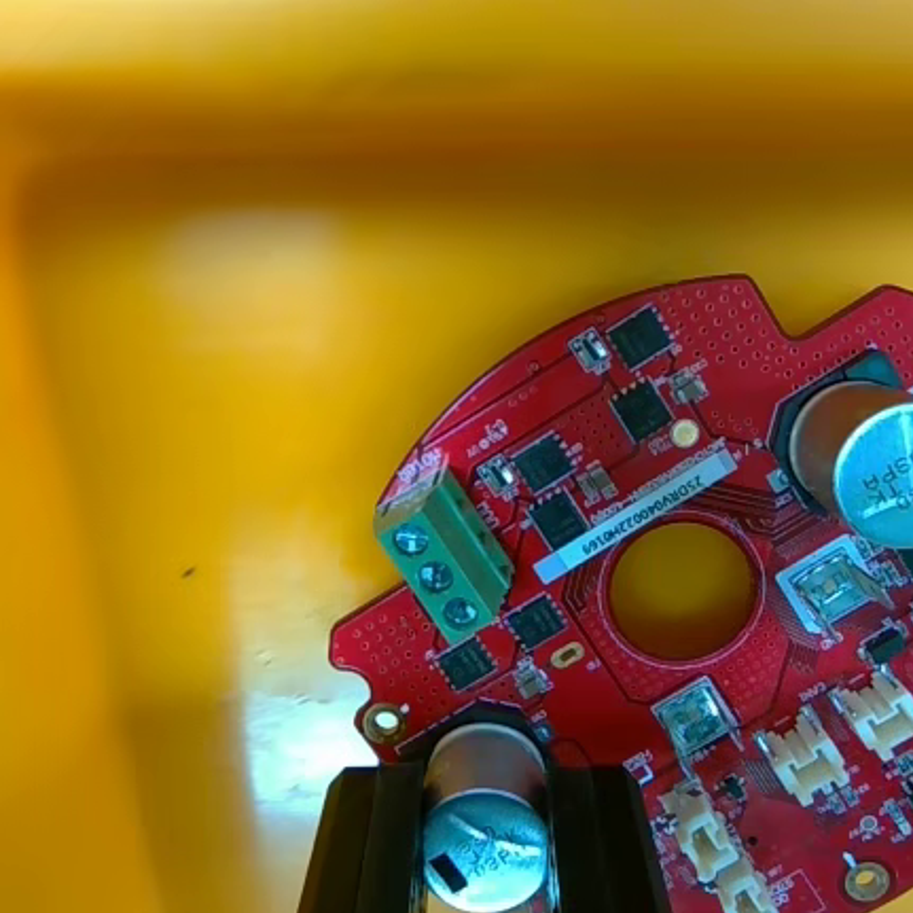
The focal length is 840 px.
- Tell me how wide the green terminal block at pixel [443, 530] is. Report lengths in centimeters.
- 1.3 cm
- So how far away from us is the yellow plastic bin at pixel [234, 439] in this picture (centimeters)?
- 10.9 cm
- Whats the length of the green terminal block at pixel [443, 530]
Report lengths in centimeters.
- 2.1 cm
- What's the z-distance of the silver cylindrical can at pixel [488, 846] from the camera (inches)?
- 3.8 in
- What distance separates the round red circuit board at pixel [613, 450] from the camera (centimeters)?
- 11.0 cm
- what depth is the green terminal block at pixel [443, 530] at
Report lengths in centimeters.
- 10.4 cm
